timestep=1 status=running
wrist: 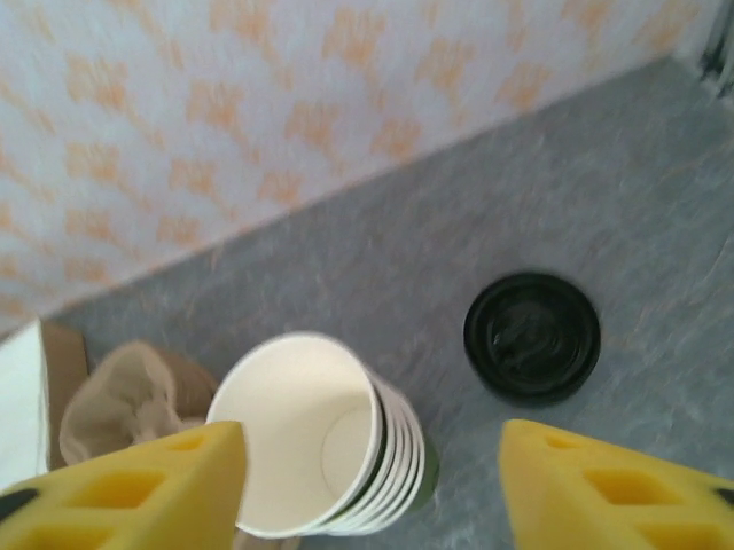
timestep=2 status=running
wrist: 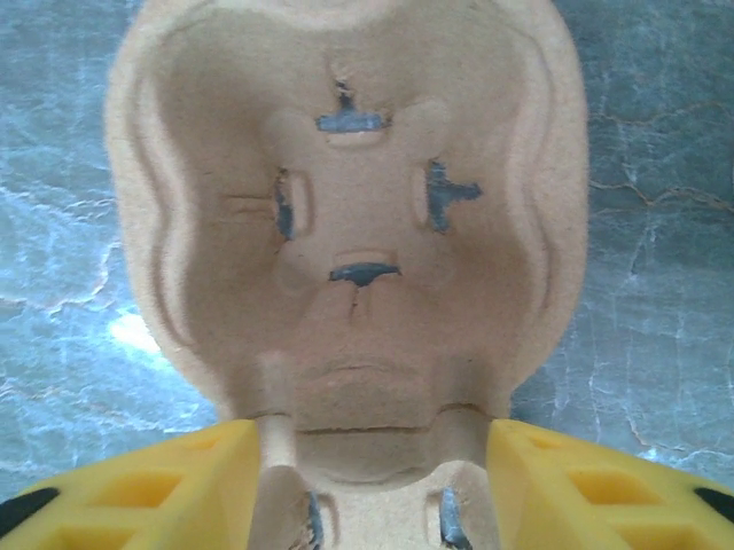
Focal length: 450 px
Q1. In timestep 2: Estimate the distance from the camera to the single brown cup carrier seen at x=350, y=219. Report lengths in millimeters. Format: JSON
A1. {"value_mm": 142}

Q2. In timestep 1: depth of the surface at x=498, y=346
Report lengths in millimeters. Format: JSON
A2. {"value_mm": 332}

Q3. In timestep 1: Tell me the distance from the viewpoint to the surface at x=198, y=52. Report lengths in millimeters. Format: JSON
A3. {"value_mm": 376}

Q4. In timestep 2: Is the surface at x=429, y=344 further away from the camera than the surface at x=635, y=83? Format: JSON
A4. {"value": false}

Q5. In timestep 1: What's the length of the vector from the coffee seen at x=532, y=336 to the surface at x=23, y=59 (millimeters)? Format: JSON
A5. {"value_mm": 454}

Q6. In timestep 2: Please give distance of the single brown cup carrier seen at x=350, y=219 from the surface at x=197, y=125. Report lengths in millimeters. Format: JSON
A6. {"value_mm": 53}

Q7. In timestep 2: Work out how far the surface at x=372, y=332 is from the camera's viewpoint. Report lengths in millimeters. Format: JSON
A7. {"value_mm": 109}

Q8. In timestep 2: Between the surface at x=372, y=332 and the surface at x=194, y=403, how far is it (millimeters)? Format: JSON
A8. {"value_mm": 80}

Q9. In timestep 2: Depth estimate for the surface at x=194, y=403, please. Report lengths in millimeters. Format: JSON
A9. {"value_mm": 152}

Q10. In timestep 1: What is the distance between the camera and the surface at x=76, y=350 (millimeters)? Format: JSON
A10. {"value_mm": 537}

